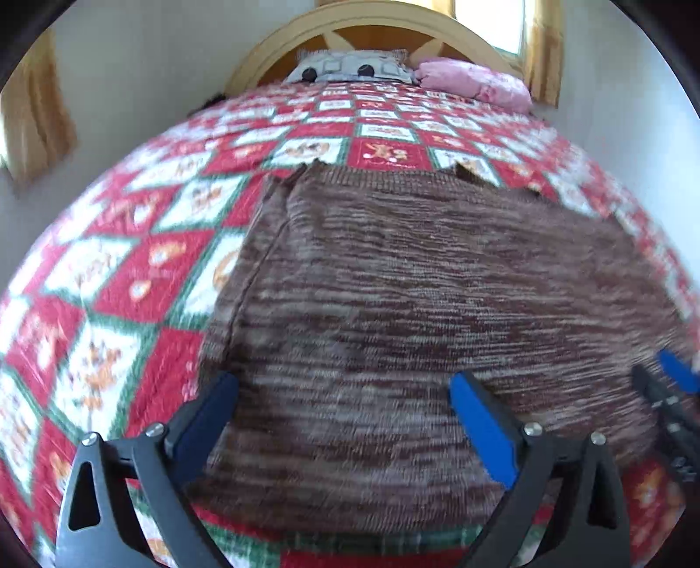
Hey, which is nearer the camera, point <343, 351> or point <496, 100>?
Answer: point <343, 351>
What's the distance from my viewpoint to the bed quilt located at <131, 261>?
Answer: approximately 18.0 cm
Is point <552, 201> set back farther from the camera than point <120, 256>? (Y/N)
Answer: Y
What is the distance between the camera and point <229, 146>?
Answer: approximately 32.8 cm
How far is point <335, 459> from me, looking through this camera?
Answer: approximately 9.3 cm
